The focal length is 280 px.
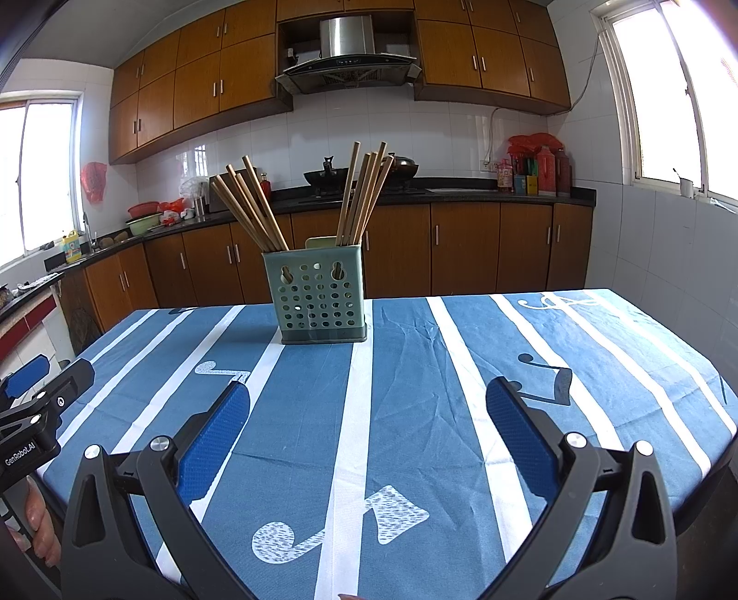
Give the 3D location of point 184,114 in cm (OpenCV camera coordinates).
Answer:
(-127.7, -128.8, 134.9)

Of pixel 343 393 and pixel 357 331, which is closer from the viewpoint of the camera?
pixel 343 393

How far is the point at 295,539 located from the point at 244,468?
8.8 centimetres

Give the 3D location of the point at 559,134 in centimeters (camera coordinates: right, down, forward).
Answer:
(147.6, -127.6, 155.1)

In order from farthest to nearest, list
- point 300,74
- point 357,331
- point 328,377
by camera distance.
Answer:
point 300,74
point 357,331
point 328,377

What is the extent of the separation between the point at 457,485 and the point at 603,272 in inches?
74.95

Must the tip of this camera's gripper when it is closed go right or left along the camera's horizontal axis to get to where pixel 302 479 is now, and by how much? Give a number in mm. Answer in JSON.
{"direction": "left", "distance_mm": 58}

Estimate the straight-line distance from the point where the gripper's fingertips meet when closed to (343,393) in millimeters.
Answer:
196

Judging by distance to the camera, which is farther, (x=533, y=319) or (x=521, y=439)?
(x=533, y=319)

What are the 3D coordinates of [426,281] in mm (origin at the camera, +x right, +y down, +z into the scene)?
(331, -106, 1613)

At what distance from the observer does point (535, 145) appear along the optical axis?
154.2 cm

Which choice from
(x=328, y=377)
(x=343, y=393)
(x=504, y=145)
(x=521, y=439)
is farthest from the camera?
(x=504, y=145)

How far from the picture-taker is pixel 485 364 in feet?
1.11

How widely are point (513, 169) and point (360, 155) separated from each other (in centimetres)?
112.2

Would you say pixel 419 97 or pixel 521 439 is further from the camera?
pixel 419 97

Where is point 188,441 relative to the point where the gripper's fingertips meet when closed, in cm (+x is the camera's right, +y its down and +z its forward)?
(-5.5, 0.6, -6.4)

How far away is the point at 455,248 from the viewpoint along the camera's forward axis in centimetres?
153.1

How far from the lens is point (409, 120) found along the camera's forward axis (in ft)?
5.72

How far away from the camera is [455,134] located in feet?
5.80

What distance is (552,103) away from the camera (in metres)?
1.31

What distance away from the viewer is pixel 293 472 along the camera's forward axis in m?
0.21

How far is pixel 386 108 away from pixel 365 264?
1.20 metres

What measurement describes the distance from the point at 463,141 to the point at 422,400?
2.07 m

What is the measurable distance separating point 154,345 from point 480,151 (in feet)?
7.25

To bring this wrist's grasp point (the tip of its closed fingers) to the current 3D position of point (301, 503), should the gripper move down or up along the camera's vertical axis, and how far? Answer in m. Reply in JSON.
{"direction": "down", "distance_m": 0.126}

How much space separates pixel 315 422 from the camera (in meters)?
0.27

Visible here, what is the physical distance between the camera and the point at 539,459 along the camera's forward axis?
6.3cm
